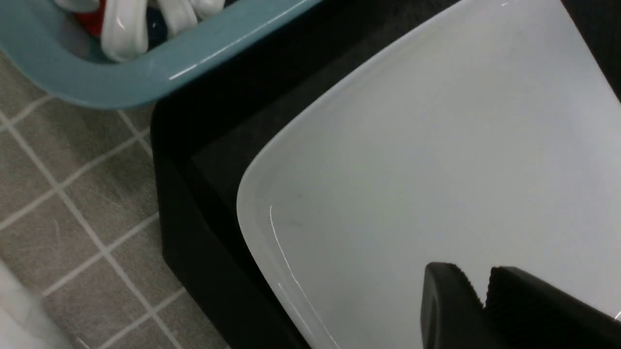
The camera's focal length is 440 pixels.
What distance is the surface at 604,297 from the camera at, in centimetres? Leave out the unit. 28.2
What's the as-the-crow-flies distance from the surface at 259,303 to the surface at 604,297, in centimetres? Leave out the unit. 22.4
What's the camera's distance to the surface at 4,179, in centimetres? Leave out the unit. 20.8
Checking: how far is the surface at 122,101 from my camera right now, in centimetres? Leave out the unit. 14.0
